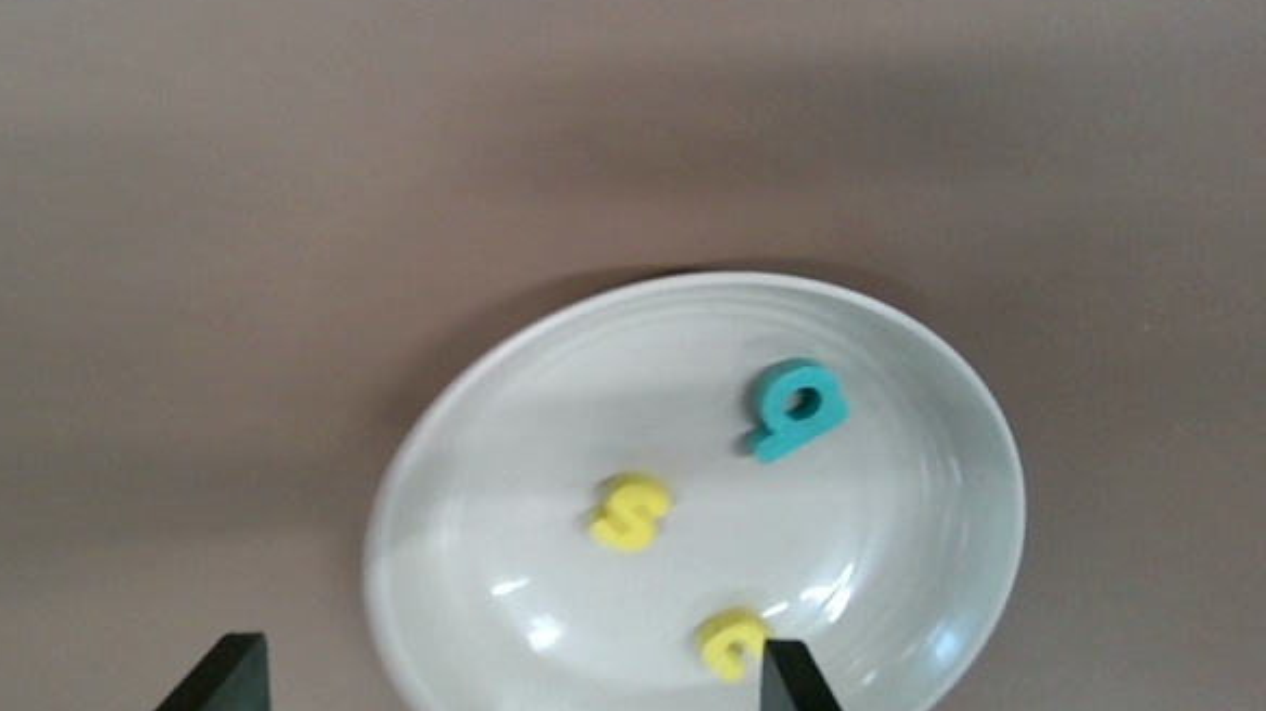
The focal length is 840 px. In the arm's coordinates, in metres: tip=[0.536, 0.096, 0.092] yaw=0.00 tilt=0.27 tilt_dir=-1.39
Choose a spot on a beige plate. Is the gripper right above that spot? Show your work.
Beige plate: at (467, 482)
Going straight down, the gripper lands at: (522, 433)
Error right in the picture ≈ -0.017 m
Error up in the picture ≈ -0.015 m
Picture right, in the arm's axes = (cos(yaw), sin(yaw)) = (cos(0.00), sin(0.00)) = (1.000, 0.000)
Picture up, in the arm's axes = (-sin(yaw), cos(yaw)) = (0.000, 1.000)
Move = error right × picture right + error up × picture up = -0.017 × (1.000, 0.000) + (-0.015) × (0.000, 1.000) = (-0.017, -0.015) m
Goal = tip + move = (0.536, 0.096) + (-0.017, -0.015) = (0.519, 0.081) m
Length of the move = √((-0.017)² + (-0.015)²) = 0.023 m
Lined up (within 0.02 m)? 0.023 ≥ 0.02, so no
